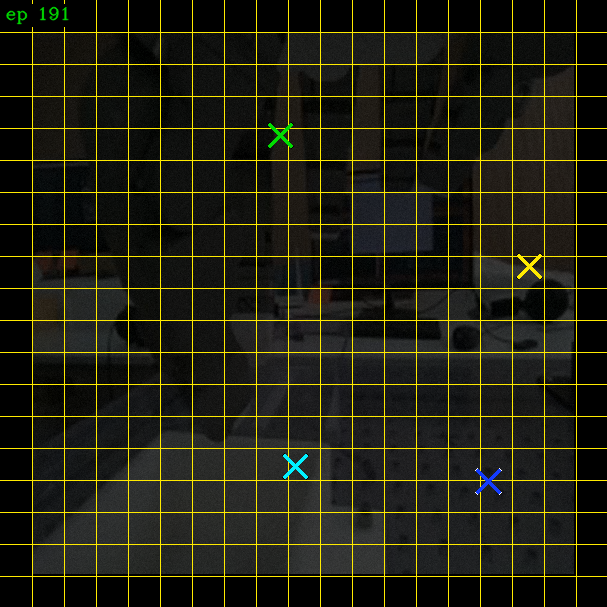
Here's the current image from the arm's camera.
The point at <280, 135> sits 2.73 metres from the camera.
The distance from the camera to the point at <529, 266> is 2.35 metres.
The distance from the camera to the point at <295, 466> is 0.19 metres.
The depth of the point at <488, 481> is 0.25 metres.
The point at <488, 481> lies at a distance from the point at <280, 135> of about 2.76 metres.
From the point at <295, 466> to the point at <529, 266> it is 2.71 metres.
